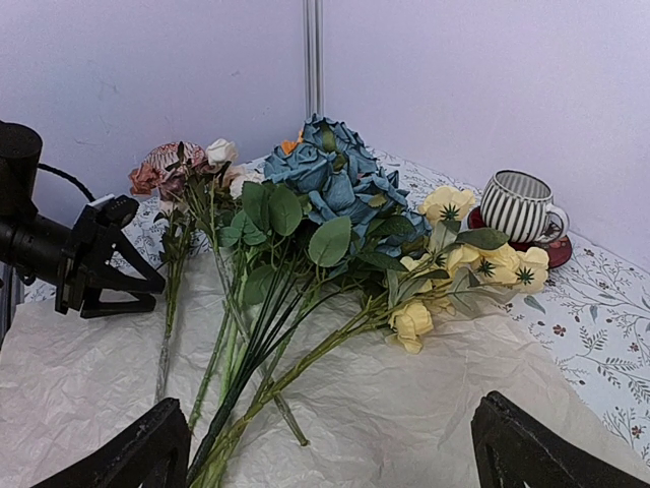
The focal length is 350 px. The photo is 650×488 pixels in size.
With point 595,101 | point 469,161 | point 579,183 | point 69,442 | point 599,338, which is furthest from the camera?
point 469,161

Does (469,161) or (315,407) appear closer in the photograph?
(315,407)

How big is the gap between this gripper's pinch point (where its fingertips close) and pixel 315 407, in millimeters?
178

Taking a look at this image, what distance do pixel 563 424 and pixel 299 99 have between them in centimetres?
77.9

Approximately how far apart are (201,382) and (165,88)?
528 mm

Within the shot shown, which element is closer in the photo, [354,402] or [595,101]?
[354,402]

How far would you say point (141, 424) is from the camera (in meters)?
0.073

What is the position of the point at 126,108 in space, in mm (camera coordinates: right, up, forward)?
(-360, 242, 517)

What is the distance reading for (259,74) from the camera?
2.187 feet

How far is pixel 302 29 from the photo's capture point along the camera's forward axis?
67.5cm

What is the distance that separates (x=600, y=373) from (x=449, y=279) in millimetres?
196

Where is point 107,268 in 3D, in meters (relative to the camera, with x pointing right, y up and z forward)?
(-0.192, -0.022, 0.260)

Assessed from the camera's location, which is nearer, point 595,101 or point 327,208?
point 327,208

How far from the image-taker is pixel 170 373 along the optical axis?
275mm

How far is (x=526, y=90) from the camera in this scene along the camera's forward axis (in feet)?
1.411

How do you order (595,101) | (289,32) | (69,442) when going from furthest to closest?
1. (289,32)
2. (595,101)
3. (69,442)

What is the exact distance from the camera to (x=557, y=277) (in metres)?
0.376

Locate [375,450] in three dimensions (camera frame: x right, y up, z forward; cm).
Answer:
(3.5, -15.0, 21.8)

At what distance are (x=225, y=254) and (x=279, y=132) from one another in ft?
1.449

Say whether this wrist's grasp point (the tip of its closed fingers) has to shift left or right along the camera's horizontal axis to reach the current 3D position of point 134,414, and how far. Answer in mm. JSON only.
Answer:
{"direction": "left", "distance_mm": 163}

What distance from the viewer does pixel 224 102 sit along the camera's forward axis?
2.118 ft

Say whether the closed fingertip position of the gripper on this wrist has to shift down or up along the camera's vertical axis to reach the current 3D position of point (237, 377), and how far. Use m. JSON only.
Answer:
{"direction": "down", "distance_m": 0.048}

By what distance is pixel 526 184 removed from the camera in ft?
1.379

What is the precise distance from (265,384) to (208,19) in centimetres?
62.7

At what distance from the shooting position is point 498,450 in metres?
0.079

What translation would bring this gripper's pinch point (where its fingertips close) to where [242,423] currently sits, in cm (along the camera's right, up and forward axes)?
(-6.4, -8.0, 13.3)

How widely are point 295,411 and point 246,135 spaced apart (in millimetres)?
611
